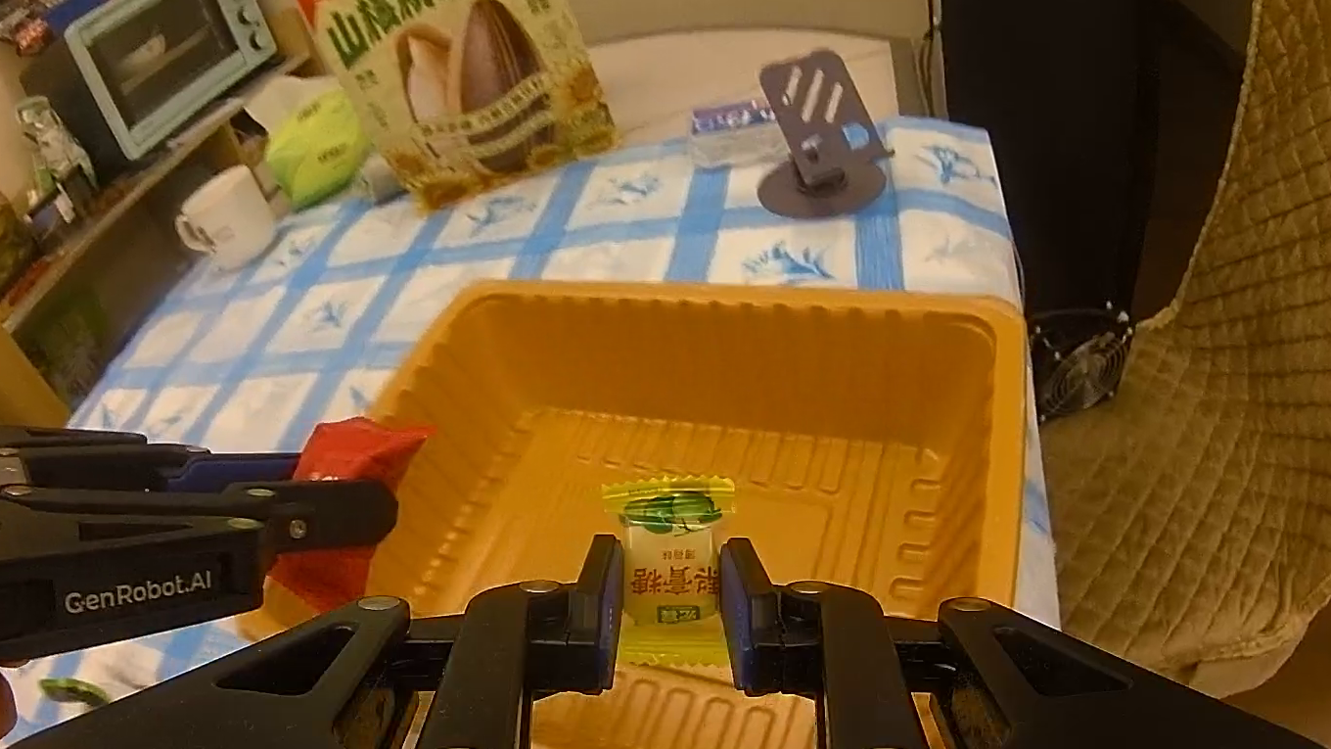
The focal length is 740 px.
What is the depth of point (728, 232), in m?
0.471
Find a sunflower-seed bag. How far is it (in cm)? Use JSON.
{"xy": [468, 66], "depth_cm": 52.9}
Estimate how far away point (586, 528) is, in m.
0.327
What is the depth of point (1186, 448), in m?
0.612
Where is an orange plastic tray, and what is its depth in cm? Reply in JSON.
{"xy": [742, 315], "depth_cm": 31.4}
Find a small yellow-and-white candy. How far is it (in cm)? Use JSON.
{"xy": [668, 565], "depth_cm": 13.7}
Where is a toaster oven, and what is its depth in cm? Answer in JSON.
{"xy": [164, 46], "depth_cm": 106.5}
